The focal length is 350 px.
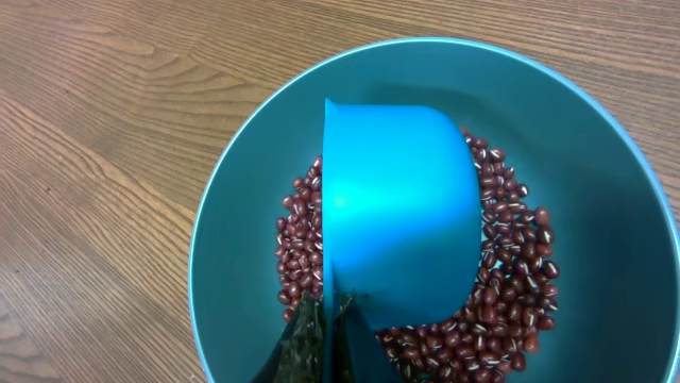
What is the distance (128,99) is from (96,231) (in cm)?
13.4

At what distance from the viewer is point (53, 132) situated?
36.8cm

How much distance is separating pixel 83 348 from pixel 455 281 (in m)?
0.31

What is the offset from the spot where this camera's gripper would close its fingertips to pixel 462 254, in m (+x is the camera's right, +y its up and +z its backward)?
(0.037, 0.016, -0.005)

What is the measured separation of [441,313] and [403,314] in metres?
0.01

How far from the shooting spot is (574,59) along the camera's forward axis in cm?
22.1

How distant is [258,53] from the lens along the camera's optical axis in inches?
12.11

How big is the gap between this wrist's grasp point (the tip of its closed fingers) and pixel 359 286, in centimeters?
1.0

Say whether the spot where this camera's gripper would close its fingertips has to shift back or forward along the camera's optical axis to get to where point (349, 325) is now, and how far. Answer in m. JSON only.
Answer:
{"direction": "back", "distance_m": 0.020}

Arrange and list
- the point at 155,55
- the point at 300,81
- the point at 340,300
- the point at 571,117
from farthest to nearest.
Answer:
the point at 155,55
the point at 300,81
the point at 571,117
the point at 340,300

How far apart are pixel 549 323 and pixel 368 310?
9.0cm

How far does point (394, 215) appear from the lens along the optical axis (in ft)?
0.32

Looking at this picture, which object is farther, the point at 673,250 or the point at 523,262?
the point at 523,262

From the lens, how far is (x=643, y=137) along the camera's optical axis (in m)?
0.20

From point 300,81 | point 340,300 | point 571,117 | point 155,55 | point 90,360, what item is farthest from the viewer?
point 155,55

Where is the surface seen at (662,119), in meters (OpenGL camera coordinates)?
(0.186, 0.040, -0.196)

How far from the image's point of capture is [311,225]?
184mm

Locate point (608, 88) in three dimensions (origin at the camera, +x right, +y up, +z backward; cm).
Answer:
(16.6, 6.2, -20.9)

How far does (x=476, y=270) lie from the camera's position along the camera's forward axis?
0.10 metres

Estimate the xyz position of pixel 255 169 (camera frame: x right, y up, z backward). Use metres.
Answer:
(-0.040, 0.010, -0.169)

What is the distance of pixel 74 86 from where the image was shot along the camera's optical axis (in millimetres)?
379

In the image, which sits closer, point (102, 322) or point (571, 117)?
point (571, 117)

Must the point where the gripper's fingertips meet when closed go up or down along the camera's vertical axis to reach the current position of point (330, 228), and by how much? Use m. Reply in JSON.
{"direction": "up", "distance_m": 0.024}

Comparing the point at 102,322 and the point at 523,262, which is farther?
the point at 102,322

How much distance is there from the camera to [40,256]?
12.57 inches

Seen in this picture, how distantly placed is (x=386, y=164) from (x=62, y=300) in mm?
336

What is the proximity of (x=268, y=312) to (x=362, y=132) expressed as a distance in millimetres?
114
